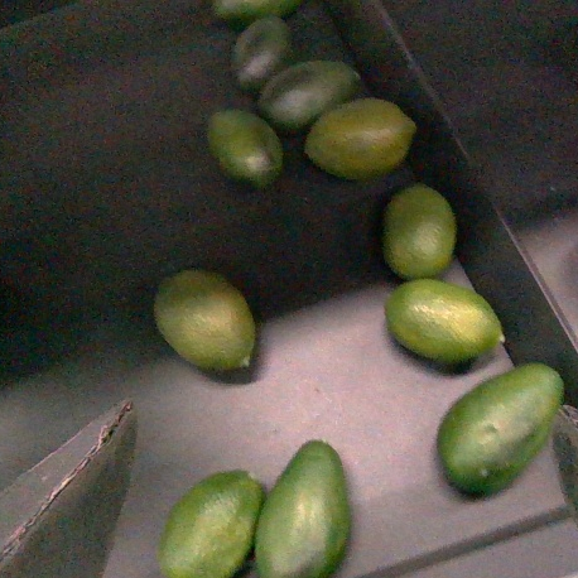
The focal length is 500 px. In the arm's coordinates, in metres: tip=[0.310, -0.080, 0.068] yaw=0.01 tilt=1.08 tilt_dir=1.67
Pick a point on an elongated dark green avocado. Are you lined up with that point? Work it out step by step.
Elongated dark green avocado: pixel (303, 519)
Spot straight below the gripper: (378, 554)
Offset right in the picture ≈ -0.041 m
Offset up in the picture ≈ 0.014 m
Picture right, in the arm's axes = (cos(yaw), sin(yaw)) = (cos(0.01), sin(0.01)) = (1.000, 0.010)
Picture up, in the arm's axes = (-sin(yaw), cos(yaw)) = (-0.010, 1.000)
Move = offset right · picture right + offset up · picture up = -0.041 · (1.000, 0.010) + 0.014 · (-0.010, 1.000) = (-0.041, 0.014) m
Target = tip + move = (0.310, -0.080) + (-0.041, 0.014) = (0.269, -0.066) m
Length of the move = √((-0.041)² + 0.014²) = 0.043 m
Lined up (within 0.02 m)? 0.043 ≥ 0.02, so no
